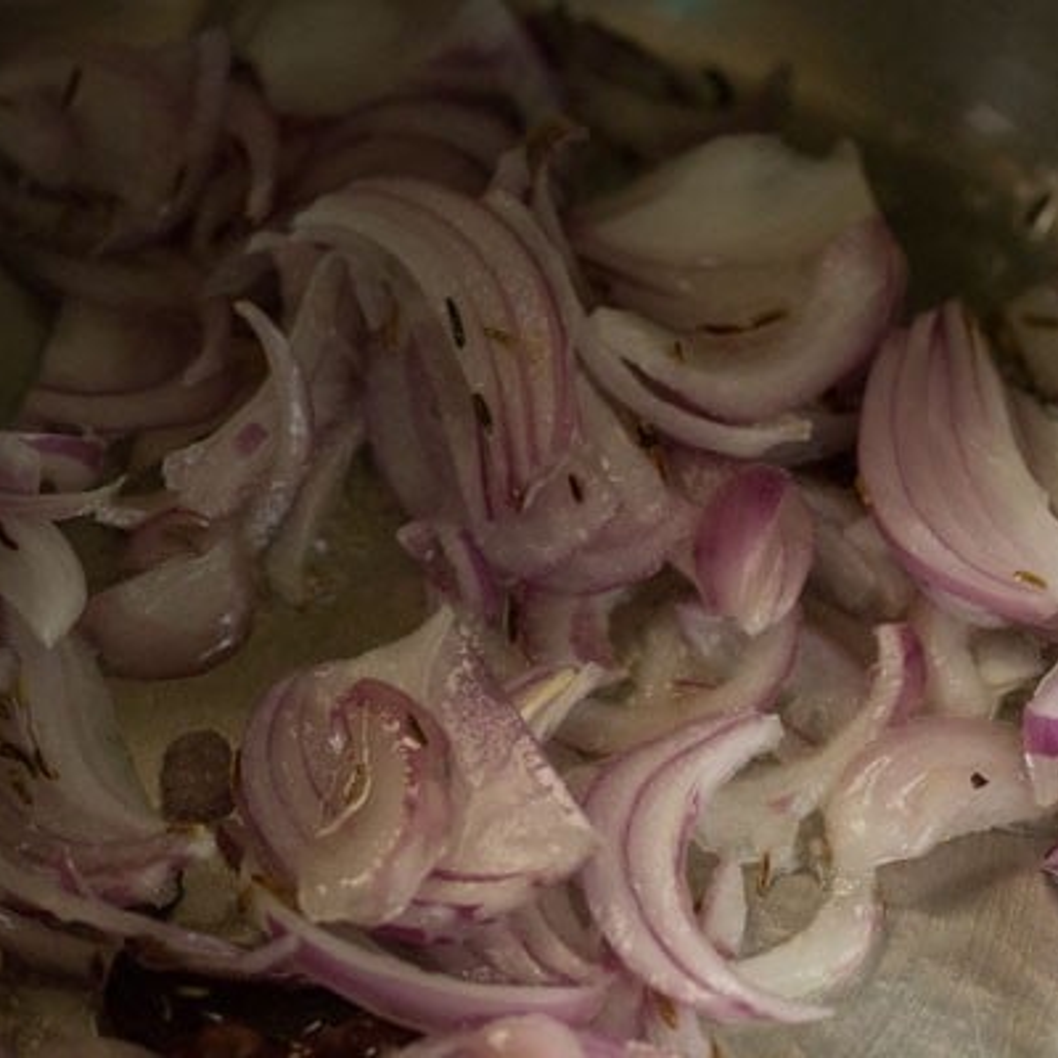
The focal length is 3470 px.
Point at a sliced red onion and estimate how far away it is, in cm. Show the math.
Location: (411, 979)
Opposite edges: (255, 916), (588, 1019)
Apparent size = sqrt((588 - 255)**2 + (1019 - 916)**2) = 349 px
True size ~ 4.0 cm
Depth = focal length * true size / apparent size = 3470 * 4.0 / 349 = 39.8 cm
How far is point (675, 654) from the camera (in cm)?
43.9
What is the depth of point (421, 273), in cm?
44.4
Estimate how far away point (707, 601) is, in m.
0.43
